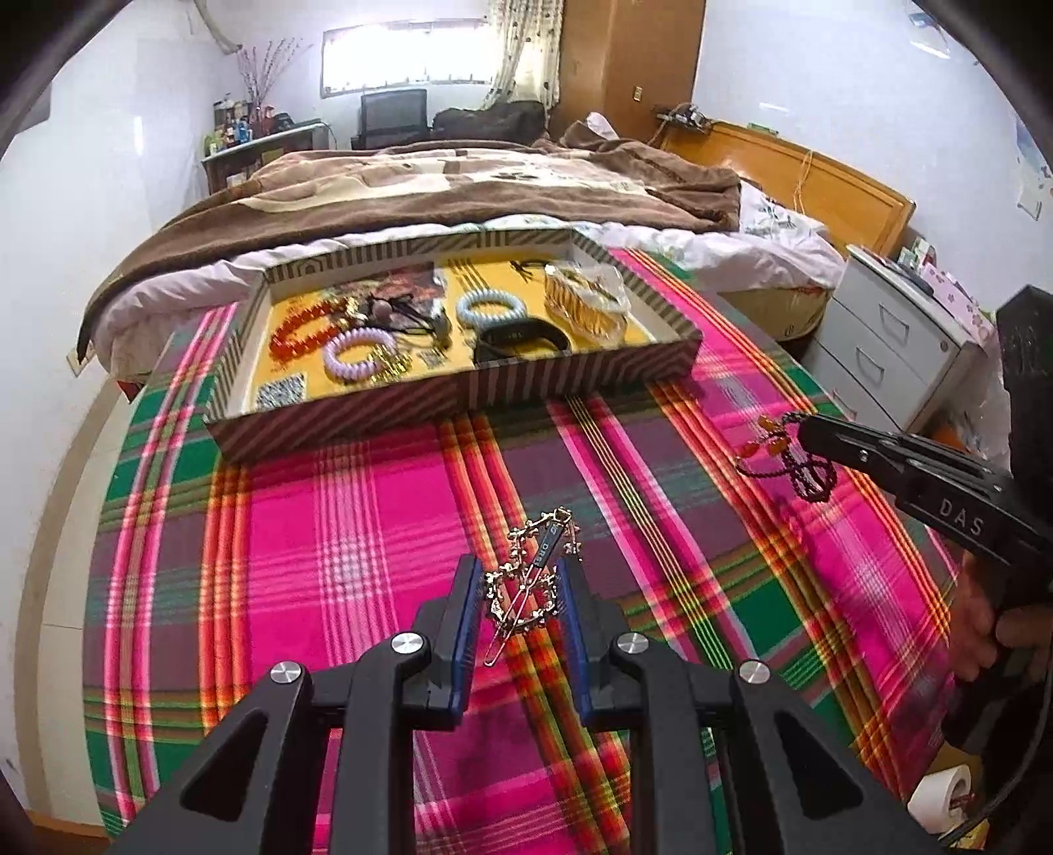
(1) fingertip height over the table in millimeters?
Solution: 44
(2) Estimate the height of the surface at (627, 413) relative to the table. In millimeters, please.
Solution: 0
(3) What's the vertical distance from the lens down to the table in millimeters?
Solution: 166
